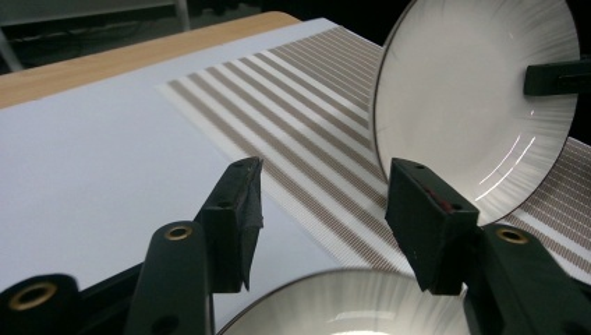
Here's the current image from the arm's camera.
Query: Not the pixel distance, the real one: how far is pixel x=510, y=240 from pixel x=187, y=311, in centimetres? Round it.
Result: About 7 cm apart.
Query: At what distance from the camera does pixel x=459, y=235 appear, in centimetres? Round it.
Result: About 8 cm from the camera.
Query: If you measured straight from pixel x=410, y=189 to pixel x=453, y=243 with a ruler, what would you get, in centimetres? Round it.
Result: Close to 2 cm.
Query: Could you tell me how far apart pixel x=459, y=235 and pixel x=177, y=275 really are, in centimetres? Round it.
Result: 7 cm or so.
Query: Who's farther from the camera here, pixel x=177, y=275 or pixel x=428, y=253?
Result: Pixel x=428, y=253 is further.
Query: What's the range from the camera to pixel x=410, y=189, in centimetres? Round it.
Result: Roughly 9 cm from the viewpoint.
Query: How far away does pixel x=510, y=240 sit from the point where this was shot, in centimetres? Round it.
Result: Looks like 7 cm.
